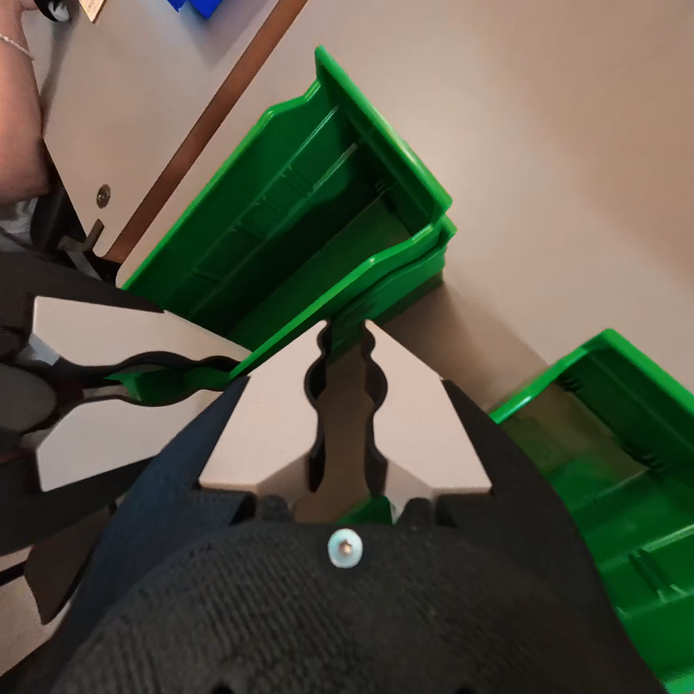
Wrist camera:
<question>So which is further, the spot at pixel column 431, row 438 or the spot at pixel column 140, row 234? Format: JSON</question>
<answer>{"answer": "spot at pixel column 140, row 234"}</answer>
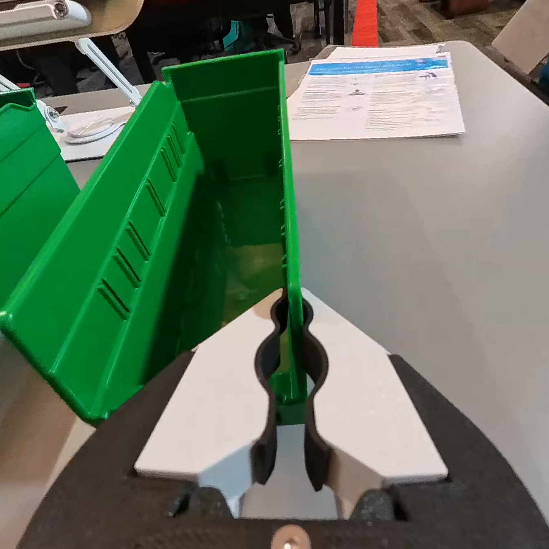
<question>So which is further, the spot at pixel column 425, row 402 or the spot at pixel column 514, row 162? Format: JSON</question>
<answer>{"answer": "spot at pixel column 514, row 162"}</answer>
